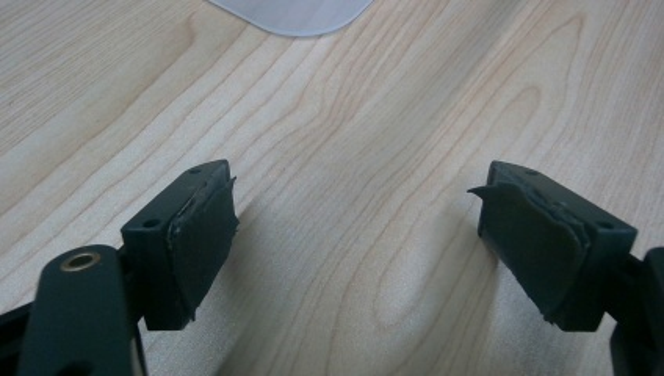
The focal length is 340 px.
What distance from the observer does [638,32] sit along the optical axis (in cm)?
14.0

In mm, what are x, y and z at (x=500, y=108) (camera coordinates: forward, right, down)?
(123, 61, -29)

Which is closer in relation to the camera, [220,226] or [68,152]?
[220,226]

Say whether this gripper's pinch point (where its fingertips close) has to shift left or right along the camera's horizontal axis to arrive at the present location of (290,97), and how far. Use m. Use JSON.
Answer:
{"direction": "left", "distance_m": 0.025}

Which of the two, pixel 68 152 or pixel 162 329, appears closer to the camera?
pixel 162 329

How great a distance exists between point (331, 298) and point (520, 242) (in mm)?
50

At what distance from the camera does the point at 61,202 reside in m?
0.107

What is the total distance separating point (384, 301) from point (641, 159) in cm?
10.2

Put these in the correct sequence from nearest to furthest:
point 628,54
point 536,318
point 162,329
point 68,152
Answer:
1. point 162,329
2. point 536,318
3. point 68,152
4. point 628,54

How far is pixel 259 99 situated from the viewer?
0.124 m

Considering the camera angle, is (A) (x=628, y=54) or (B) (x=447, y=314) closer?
(B) (x=447, y=314)

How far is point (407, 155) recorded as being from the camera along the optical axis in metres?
0.115

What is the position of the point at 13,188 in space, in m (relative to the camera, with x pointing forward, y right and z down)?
(0.109, -0.103, 0.000)

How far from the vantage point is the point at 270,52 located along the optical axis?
134mm

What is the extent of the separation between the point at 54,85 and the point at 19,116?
0.016 m

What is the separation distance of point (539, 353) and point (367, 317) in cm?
4.7

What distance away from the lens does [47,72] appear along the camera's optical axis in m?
0.129

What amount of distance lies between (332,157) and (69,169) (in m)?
0.087

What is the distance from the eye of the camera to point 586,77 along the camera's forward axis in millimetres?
130

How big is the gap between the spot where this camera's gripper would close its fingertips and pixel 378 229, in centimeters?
1.4

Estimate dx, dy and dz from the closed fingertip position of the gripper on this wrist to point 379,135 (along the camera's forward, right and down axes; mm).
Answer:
(7, 7, -20)

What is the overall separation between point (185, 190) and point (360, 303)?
5.5cm

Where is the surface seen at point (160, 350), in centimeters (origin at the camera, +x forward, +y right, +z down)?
(9.0, -4.6, 4.3)

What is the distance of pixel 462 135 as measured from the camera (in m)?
0.118

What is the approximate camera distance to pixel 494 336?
0.092 meters

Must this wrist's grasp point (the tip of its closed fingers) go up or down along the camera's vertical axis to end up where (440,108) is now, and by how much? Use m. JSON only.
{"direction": "up", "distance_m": 0.031}

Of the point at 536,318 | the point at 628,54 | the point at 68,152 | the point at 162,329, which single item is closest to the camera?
the point at 162,329
